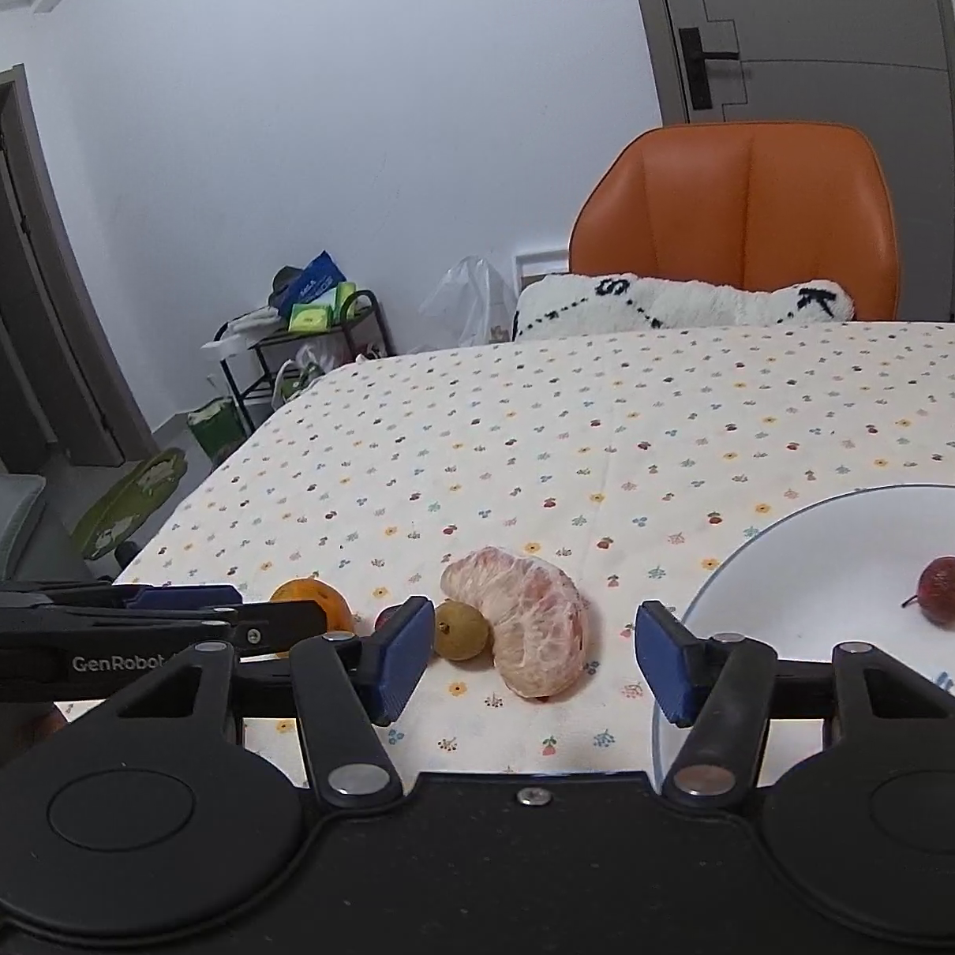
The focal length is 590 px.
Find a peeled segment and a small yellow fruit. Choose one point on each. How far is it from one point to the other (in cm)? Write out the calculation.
Peeled segment: at (531, 604), depth ≈ 23.9 cm
Small yellow fruit: at (461, 637), depth ≈ 23.1 cm
Difference in the image plane ≈ 3.1 cm
Depth difference = 23.9 - 23.1 = 0.8 cm
Distance = √(difference in the image plane² + depth difference²) = √(3.1² + 0.8²) = 3.2 cm
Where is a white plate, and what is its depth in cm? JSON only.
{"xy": [829, 573], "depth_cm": 20.9}
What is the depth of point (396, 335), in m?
1.985
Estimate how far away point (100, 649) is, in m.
0.119
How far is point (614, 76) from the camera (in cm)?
133.8
